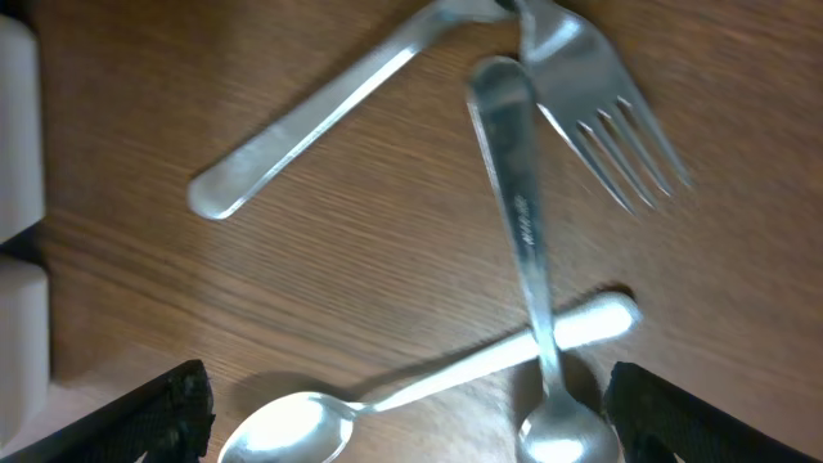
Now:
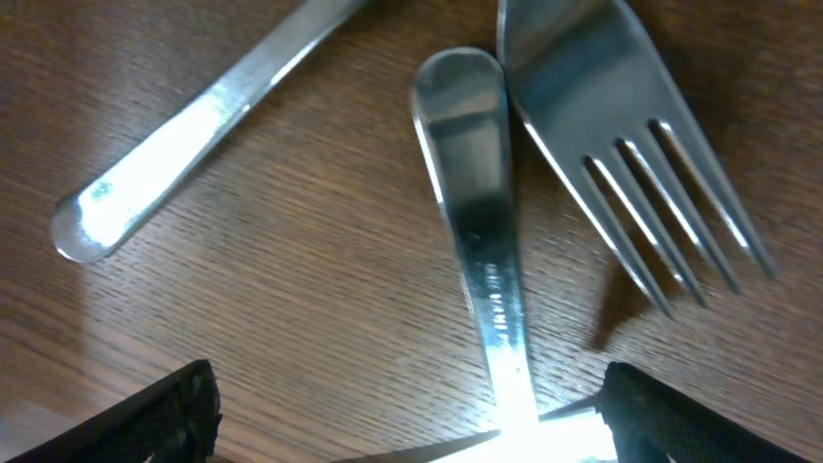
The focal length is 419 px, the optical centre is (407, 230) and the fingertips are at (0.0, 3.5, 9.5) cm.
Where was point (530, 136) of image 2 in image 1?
[540, 111]
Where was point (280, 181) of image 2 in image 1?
[370, 150]
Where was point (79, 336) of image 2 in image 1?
[194, 282]
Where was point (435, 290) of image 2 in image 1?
[480, 223]
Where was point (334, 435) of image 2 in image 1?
[399, 345]
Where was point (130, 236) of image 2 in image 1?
[249, 197]
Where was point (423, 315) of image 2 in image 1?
[471, 243]
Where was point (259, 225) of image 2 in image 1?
[351, 183]
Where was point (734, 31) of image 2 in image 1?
[663, 46]
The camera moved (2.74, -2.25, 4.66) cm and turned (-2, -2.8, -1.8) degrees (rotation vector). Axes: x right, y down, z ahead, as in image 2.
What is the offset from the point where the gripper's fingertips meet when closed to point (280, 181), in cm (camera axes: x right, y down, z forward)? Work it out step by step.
Same point in image 1: (370, 150)
Lens distortion: small
With the camera's turn undone = (370, 150) rotated by (2, 2.8, 1.8) degrees = (393, 134)
Disparity in x = 393 - 280 = 113 px
Pixels from centre = 393 - 407 = -14 px
Depth = (focal length * move right - pixels from centre * move ahead) / disparity = (419 * 2.74 - (-14) * 4.66) / 113 = (1148.06 - (-65.24)) / 113 = 1213.3 / 113 = 10.7 cm
Right of the camera = (x - centre x) * depth / focal length = (280 - 407) * 10.7 / 419 = -3.2 cm
Down from the camera = (y - centre y) * depth / focal length = (181 - 230) * 10.7 / 419 = -1.3 cm
From the fingertips = (right, down, depth) - fingertips = (-3.2, -1.3, 10.7) - (0.0, 3.5, 9.5) = (-3.2, -4.8, 1.2) cm
Between the fingers? no
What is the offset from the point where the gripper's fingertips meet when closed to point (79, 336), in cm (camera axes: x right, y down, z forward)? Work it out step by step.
Same point in image 1: (194, 282)
Lens distortion: small
With the camera's turn undone = (194, 282) rotated by (2, 2.8, 1.8) degrees = (219, 260)
Disparity in x = 219 - 79 = 140 px
Pixels from centre = 219 - 407 = -188 px
Depth = (focal length * move right - pixels from centre * move ahead) / disparity = (419 * 2.74 - (-188) * 4.66) / 140 = (1148.06 - (-876.08)) / 140 = 2024.14 / 140 = 14.5 cm
Right of the camera: about -11.5 cm
Down from the camera: about 3.7 cm
From the fingertips = (right, down, depth) - fingertips = (-11.5, 3.7, 14.5) - (0.0, 3.5, 9.5) = (-11.5, 0.2, 5.0) cm
Between the fingers? no
